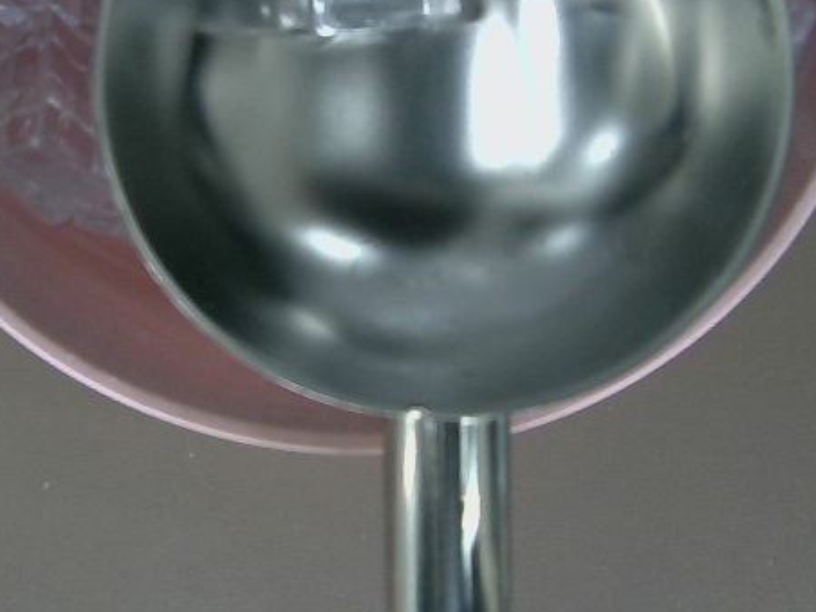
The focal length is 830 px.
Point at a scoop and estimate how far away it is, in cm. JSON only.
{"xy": [445, 226], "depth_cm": 12.2}
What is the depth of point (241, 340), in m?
0.12
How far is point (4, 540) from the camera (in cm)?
23.9
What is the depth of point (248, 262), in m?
0.12
